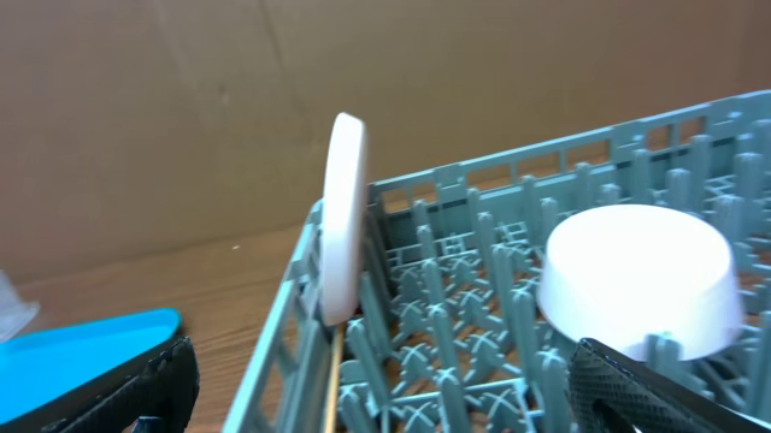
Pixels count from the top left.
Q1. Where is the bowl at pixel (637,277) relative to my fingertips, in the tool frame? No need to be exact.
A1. The TCP reaches the bowl at pixel (637,277) after a tool-frame translation of 145 mm to the right, 53 mm down and 115 mm forward.

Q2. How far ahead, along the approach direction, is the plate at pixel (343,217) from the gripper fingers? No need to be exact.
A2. Estimated 165 mm.

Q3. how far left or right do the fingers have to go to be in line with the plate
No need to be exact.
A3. Roughly 27 mm to the left.

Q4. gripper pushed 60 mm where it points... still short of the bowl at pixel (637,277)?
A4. Yes

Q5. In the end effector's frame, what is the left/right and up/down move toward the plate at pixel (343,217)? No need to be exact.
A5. The gripper should go 27 mm to the left and 39 mm down.

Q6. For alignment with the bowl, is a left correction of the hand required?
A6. No

